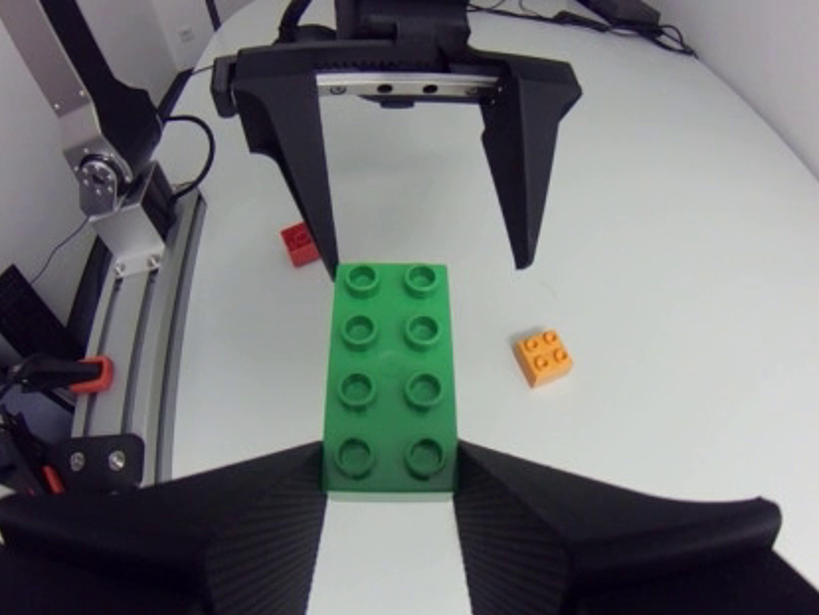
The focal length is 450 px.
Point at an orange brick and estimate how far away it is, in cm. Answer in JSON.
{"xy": [543, 354], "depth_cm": 30.6}
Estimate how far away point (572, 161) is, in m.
0.45
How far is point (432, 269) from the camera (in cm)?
12.5
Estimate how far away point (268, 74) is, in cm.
14.6
